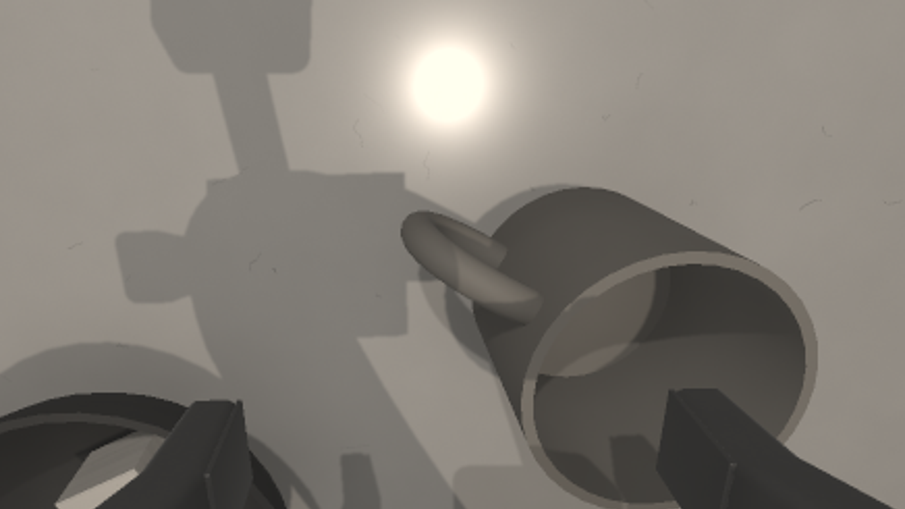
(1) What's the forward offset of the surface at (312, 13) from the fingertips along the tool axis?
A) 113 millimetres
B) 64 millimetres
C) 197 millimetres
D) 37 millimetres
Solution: A)
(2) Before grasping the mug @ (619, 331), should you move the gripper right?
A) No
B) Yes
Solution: B)
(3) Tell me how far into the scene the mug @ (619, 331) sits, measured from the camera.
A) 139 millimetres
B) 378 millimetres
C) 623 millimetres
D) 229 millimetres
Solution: D)
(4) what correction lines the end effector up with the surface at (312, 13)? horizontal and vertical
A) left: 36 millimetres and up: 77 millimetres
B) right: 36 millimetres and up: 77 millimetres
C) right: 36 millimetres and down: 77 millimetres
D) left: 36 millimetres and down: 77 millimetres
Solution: A)
